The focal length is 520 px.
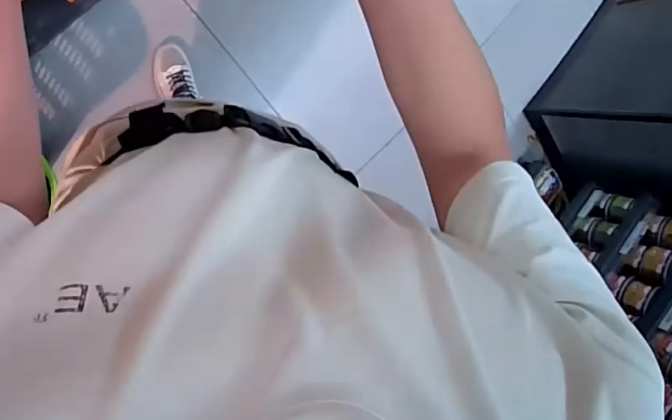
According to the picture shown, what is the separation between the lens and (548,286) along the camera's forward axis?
0.271m

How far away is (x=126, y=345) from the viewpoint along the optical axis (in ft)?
0.629

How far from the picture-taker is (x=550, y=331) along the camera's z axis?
0.797 ft

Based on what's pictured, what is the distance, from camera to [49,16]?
41.83 inches

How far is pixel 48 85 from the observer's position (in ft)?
3.789
